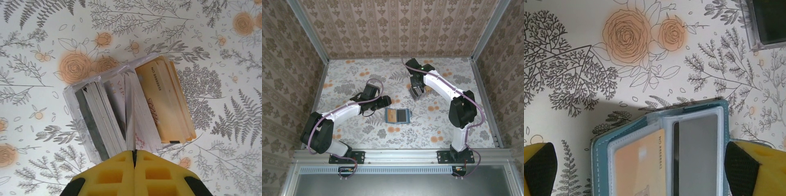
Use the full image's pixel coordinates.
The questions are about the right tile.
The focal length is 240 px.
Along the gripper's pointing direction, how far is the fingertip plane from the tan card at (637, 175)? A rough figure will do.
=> Around 0.04 meters to go.
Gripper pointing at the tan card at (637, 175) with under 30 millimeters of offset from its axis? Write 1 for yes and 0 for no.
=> 0
